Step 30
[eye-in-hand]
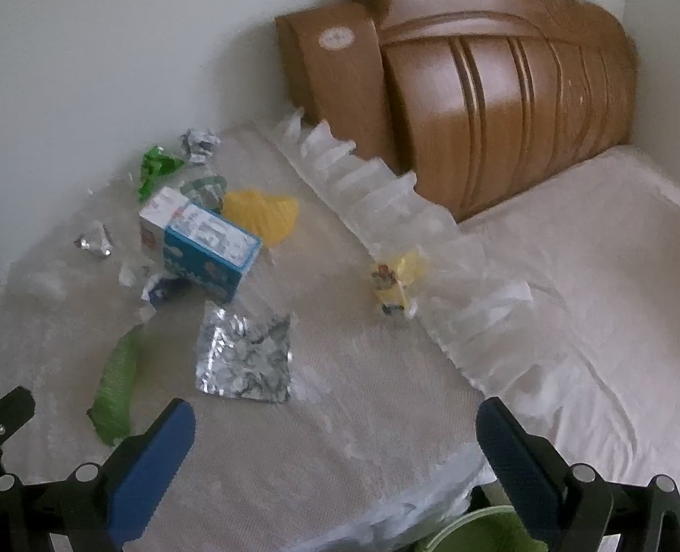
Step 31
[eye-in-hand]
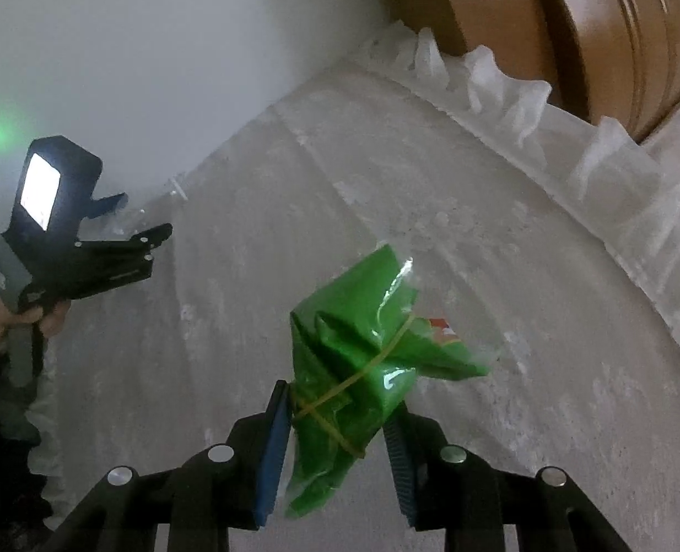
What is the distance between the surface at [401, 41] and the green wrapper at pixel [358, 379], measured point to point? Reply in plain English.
The straight-line distance between the surface at [401, 41] and the green wrapper at pixel [358, 379] is 35.5 cm.

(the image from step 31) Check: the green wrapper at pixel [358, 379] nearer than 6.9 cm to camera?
No

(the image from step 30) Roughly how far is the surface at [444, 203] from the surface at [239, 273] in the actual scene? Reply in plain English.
The straight-line distance between the surface at [444, 203] and the surface at [239, 273] is 55.3 cm.

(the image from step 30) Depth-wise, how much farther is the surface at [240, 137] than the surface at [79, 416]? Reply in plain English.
Relative to the surface at [79, 416], the surface at [240, 137] is further back by 27.7 cm.

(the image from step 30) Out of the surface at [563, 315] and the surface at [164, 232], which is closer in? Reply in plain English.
Between the surface at [563, 315] and the surface at [164, 232], the one closer to the camera is the surface at [164, 232].

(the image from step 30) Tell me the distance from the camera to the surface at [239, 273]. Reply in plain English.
The depth of the surface at [239, 273] is 26.2 cm.

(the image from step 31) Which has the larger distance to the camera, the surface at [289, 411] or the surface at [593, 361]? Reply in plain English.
In terms of distance to the camera, between the surface at [289, 411] and the surface at [593, 361] the larger belongs to the surface at [593, 361].

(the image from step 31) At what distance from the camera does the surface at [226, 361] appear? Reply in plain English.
Looking through the camera, the surface at [226, 361] is about 23.0 cm away.

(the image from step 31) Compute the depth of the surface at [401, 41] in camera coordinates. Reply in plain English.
In camera coordinates, the surface at [401, 41] has a depth of 29.8 cm.

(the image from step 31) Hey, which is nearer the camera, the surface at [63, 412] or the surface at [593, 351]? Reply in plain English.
When the surface at [63, 412] and the surface at [593, 351] are compared by distance to the camera, the closer is the surface at [593, 351].

